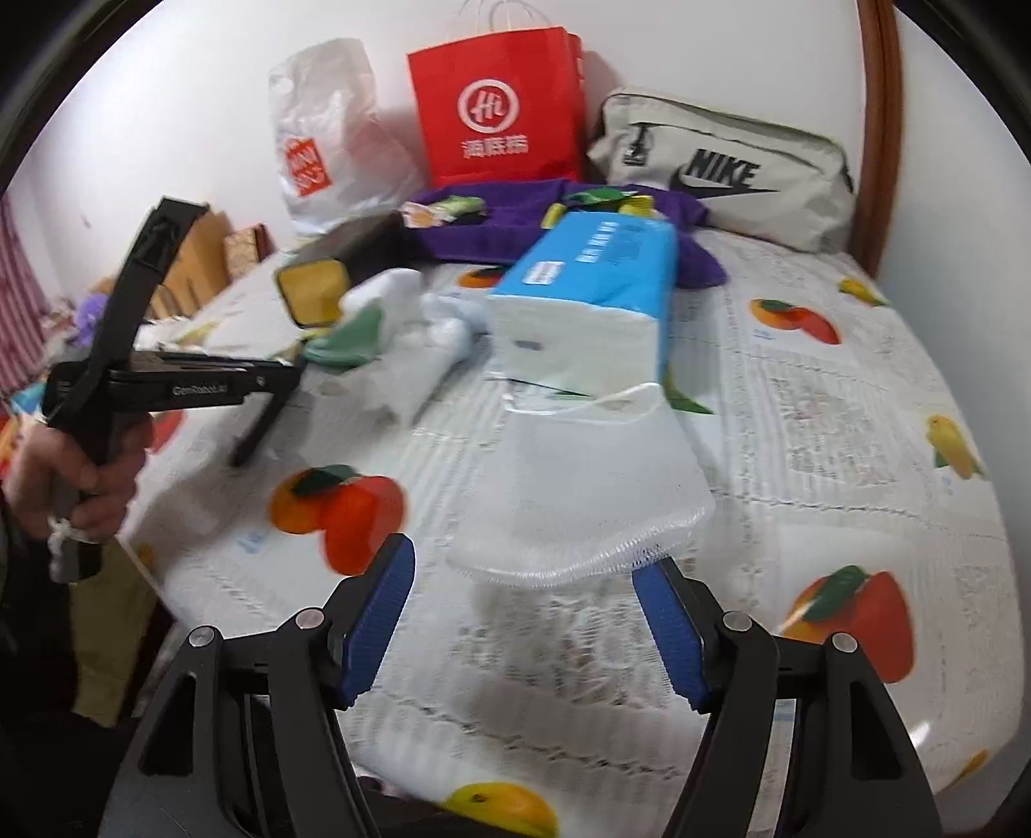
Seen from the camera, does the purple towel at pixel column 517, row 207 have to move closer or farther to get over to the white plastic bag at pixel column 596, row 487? Closer
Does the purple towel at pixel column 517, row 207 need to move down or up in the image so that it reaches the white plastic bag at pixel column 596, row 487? Down
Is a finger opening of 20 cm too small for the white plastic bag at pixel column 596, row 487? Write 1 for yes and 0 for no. 0
